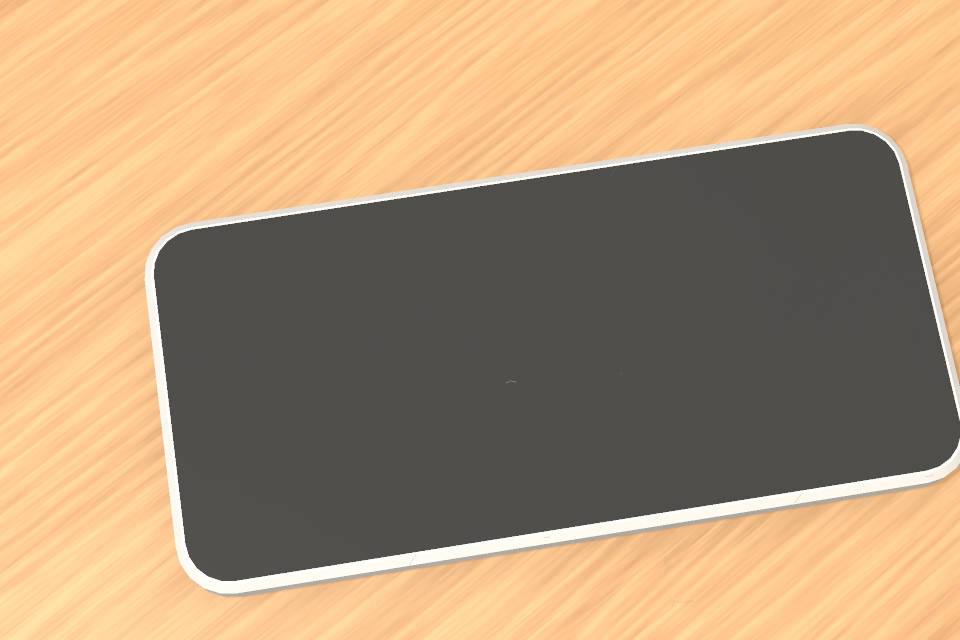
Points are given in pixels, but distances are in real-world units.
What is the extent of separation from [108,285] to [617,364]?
97mm

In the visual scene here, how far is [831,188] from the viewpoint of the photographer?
0.34m

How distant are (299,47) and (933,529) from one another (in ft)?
0.50

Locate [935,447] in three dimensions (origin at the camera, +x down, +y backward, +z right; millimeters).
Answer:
(23, -325, 82)

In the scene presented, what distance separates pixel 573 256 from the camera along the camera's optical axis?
0.33m

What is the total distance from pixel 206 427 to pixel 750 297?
10.2 centimetres

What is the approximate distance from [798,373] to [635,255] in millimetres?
37

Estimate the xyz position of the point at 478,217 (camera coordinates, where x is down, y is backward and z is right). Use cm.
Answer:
(-1.9, -33.6, 0.0)

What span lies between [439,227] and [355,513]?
56 millimetres

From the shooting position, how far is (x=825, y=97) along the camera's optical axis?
352 millimetres

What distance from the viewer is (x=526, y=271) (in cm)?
33.3

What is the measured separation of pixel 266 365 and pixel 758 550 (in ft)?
0.31

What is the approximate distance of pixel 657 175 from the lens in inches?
13.32

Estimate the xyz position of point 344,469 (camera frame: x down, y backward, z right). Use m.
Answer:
(0.027, -0.323, -0.024)

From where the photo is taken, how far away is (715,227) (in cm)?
33.6

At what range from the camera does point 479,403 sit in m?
0.33

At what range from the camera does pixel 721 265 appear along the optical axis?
0.33m

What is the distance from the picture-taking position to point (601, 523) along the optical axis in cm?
32.1
